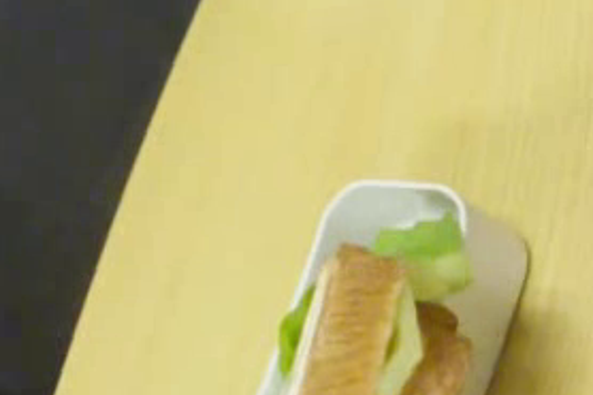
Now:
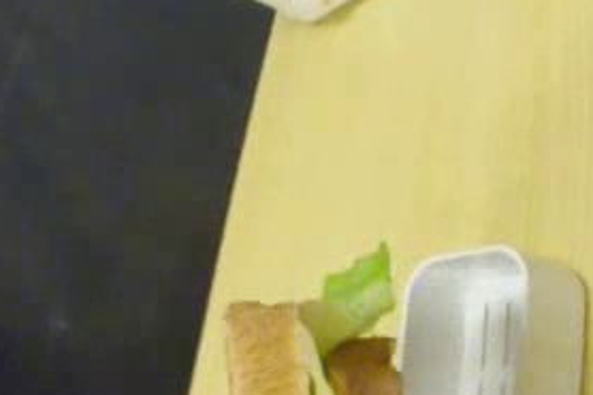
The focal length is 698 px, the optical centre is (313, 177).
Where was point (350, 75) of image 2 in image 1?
[283, 31]
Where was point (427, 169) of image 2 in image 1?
[347, 132]
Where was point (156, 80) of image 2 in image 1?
[89, 29]
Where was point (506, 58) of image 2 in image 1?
[450, 20]
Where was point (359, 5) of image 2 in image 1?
out of view
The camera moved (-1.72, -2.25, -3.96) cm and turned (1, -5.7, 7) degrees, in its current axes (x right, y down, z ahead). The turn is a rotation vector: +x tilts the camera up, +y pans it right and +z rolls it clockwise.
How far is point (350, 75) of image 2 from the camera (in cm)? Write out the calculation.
Match in image 1: (283, 31)
Lens distortion: too large to triangulate
Estimated depth ~ 55.5 cm
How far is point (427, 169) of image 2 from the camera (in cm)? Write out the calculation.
Match in image 1: (347, 132)
Lens distortion: too large to triangulate
Estimated depth ~ 45.7 cm
